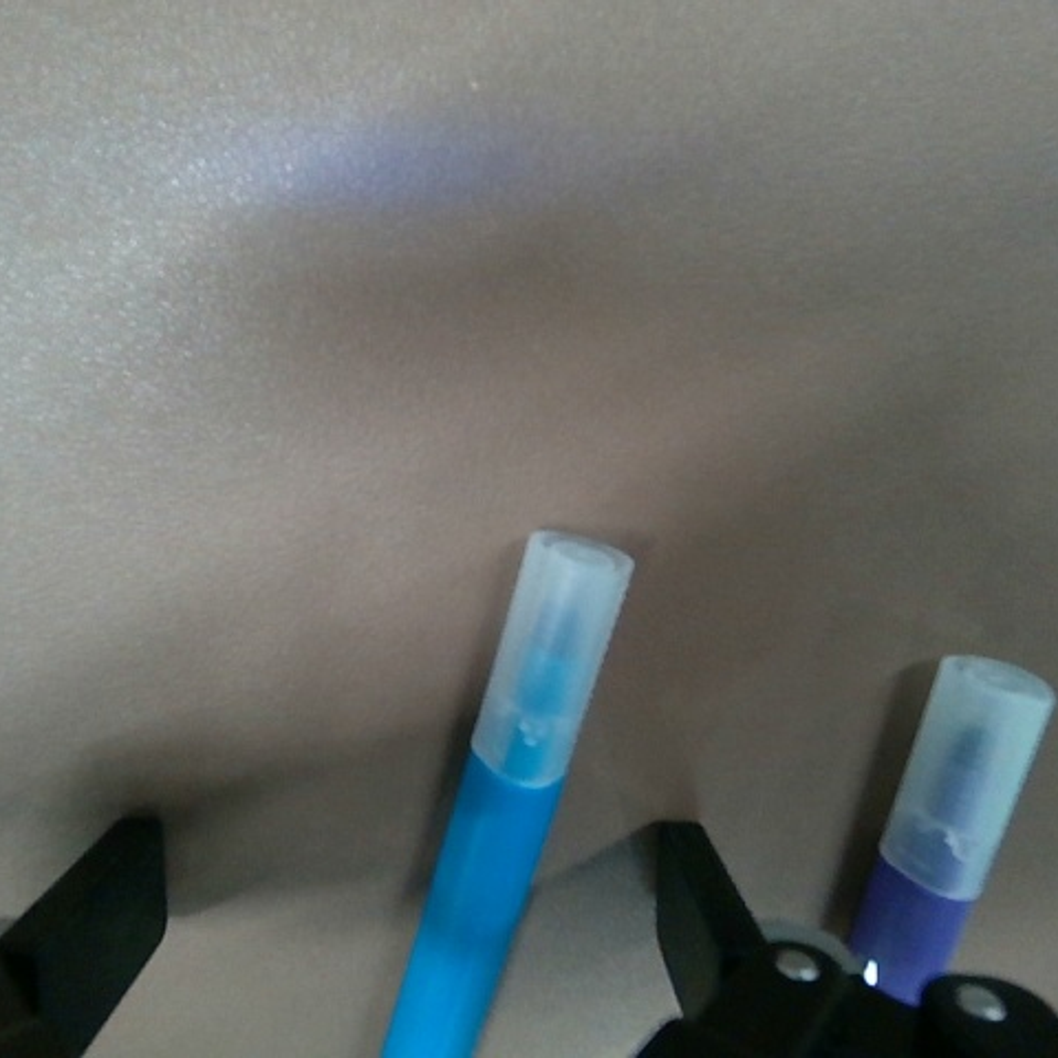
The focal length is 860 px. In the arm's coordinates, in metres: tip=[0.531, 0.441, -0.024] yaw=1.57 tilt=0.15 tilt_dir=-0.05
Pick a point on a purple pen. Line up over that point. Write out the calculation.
Purple pen: at (946, 849)
Spot straight below the gripper: (421, 842)
Error right in the picture ≈ 0.084 m
Error up in the picture ≈ 0.018 m
Picture right, in the arm's axes = (cos(yaw), sin(yaw)) = (cos(1.57), sin(1.57)) = (0.001, 1.000)
Picture up, in the arm's axes = (-sin(yaw), cos(yaw)) = (-1.000, 0.001)
Move = error right × picture right + error up × picture up = 0.084 × (0.001, 1.000) + 0.018 × (-1.000, 0.001) = (-0.018, 0.084) m
Goal = tip + move = (0.531, 0.441) + (-0.018, 0.084) = (0.513, 0.525) m
Distance to move = √((-0.018)² + 0.084²) = 0.086 m
Already lined up (within 0.02 m)? 0.086 ≥ 0.02, so no
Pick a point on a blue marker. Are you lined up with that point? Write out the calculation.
Blue marker: at (505, 860)
Spot straight below the gripper: (421, 842)
Error right in the picture ≈ 0.016 m
Error up in the picture ≈ 0.017 m, ignoring height (the point only appears below the landing spot because of the viewpoint)
Picture right, in the arm's axes = (cos(yaw), sin(yaw)) = (cos(1.57), sin(1.57)) = (0.001, 1.000)
Picture up, in the arm's axes = (-sin(yaw), cos(yaw)) = (-1.000, 0.001)
Move = error right × picture right + error up × picture up = 0.016 × (0.001, 1.000) + 0.017 × (-1.000, 0.001) = (-0.017, 0.016) m
Goal = tip + move = (0.531, 0.441) + (-0.017, 0.016) = (0.514, 0.457) m
Distance to move = √((-0.017)² + 0.016²) = 0.023 m
Lined up (within 0.02 m)? 0.023 ≥ 0.02, so no
